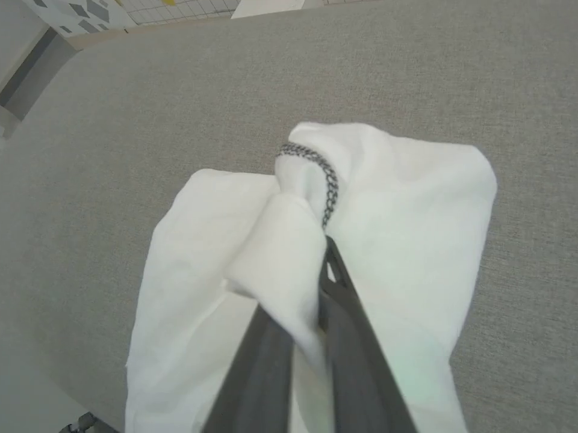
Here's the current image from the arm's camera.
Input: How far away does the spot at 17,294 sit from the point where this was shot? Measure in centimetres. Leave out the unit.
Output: 32.8
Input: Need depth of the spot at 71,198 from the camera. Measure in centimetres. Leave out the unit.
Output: 34.1
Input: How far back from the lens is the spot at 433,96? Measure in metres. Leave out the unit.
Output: 0.234
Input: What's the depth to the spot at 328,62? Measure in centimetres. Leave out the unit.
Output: 29.0
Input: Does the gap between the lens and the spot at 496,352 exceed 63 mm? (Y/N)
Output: Y.
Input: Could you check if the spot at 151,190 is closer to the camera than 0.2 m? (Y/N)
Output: N.
